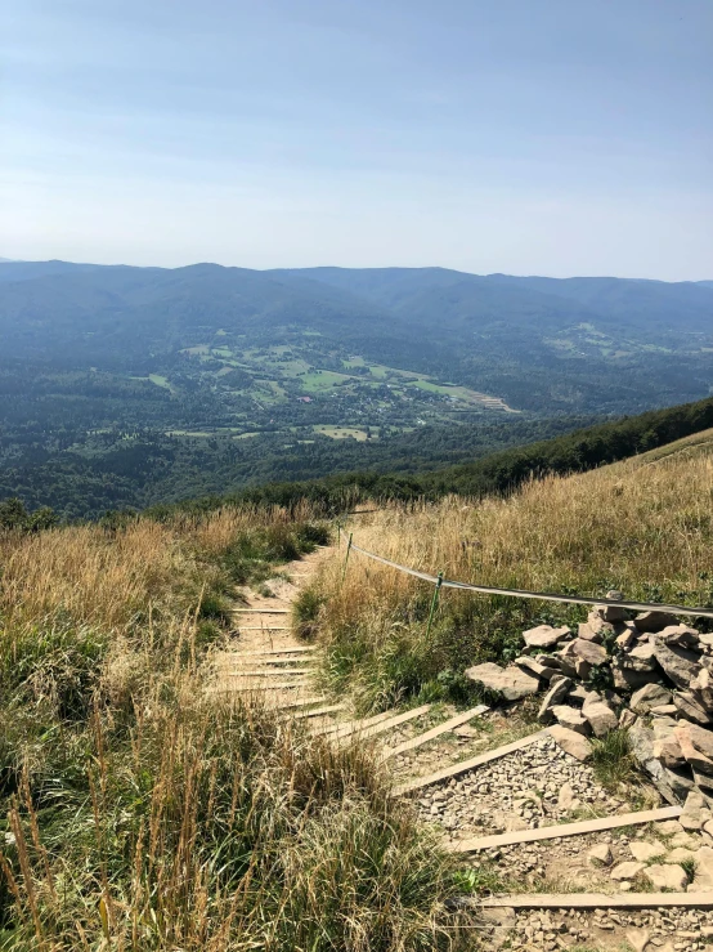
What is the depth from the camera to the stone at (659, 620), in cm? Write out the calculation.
Edges: (633, 624), (678, 618)
Physical size parallel to the image plane ≈ 33.7 cm
Size in pixels = √((678 - 633)² + (624 - 618)²) = 45 px
Focal length ≈ 570 px
Depth = focal length × physical size / size in pixels = 570 × 33.7 / 45 = 426.9 cm
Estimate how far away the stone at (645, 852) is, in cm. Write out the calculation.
Edges: (630, 851), (666, 850)
Physical size parallel to the image plane ≈ 17.1 cm
Size in pixels = √((666 - 630)² + (851 - 850)²) = 36 px
Depth = focal length × physical size / size in pixels = 570 × 17.1 / 36 = 270.8 cm
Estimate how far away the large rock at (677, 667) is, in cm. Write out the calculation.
Edges: (653, 645), (699, 668)
Physical size parallel to the image plane ≈ 33.7 cm
Size in pixels = √((699 - 653)² + (668 - 645)²) = 51 px
Depth = focal length × physical size / size in pixels = 570 × 33.7 / 51 = 376.6 cm
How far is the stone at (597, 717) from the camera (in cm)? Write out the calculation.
Edges: (588, 693), (610, 732)
Physical size parallel to the image plane ≈ 28.1 cm
Size in pixels = √((610 - 588)² + (732 - 693)²) = 45 px
Depth = focal length × physical size / size in pixels = 570 × 28.1 / 45 = 355.9 cm
